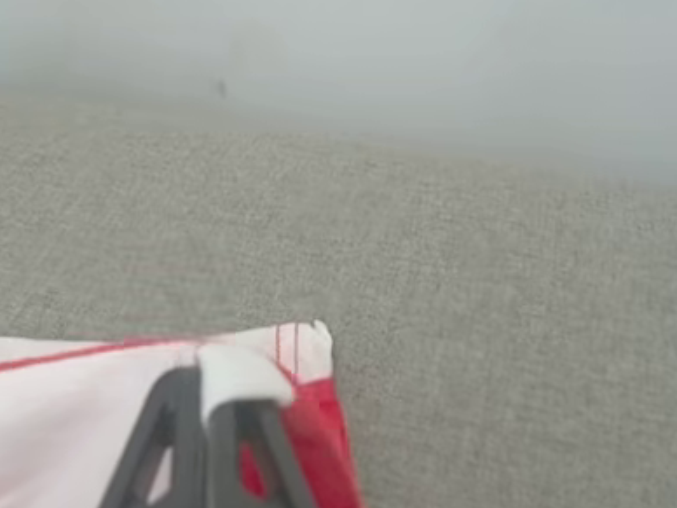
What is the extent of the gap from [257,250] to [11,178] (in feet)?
0.342

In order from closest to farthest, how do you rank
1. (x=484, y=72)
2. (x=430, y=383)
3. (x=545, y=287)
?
(x=430, y=383)
(x=545, y=287)
(x=484, y=72)

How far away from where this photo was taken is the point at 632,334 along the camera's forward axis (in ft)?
0.839

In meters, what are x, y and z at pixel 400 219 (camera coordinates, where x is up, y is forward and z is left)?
(0.011, 0.296, -0.020)

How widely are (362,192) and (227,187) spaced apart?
0.156 feet

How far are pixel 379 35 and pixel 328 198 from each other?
179mm

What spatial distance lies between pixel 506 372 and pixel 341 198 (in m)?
0.093

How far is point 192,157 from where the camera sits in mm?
323

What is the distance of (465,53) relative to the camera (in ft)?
1.478

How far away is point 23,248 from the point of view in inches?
11.14

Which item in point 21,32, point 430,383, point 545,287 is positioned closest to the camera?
point 430,383

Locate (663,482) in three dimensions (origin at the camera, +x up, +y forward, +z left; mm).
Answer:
(-57, 219, -81)

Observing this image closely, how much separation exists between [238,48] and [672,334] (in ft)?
1.001

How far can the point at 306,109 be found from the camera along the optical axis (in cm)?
49.8

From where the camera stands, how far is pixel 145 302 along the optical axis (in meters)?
0.263

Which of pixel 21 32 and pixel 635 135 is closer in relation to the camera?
pixel 635 135

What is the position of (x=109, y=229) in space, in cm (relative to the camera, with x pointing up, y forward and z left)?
(0.9, 29.0, 7.9)

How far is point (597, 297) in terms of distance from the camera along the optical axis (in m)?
0.267

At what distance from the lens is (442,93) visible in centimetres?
46.8

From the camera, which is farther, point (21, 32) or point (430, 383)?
point (21, 32)

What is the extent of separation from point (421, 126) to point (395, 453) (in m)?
0.290

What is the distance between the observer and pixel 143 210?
298 mm
